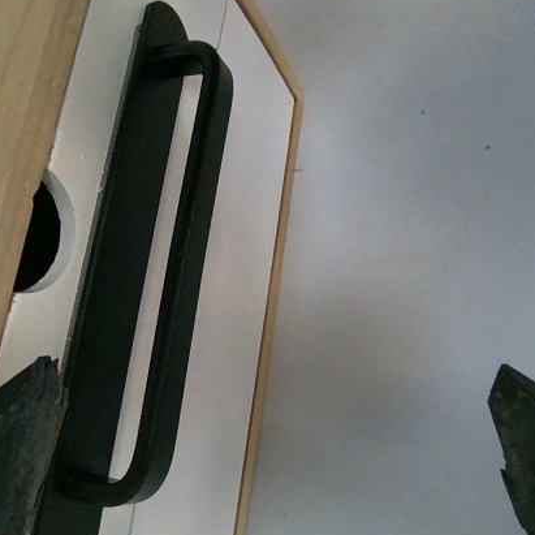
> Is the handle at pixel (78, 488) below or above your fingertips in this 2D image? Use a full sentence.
The handle at pixel (78, 488) appears below the fingertips in the 2D image.
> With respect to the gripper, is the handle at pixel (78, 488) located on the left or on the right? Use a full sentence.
In this image, the handle at pixel (78, 488) sits on the gripper's left.
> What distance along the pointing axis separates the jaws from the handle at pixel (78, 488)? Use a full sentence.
In the pointing direction, the distance still to close between the jaws and the handle at pixel (78, 488) is 0.026m.
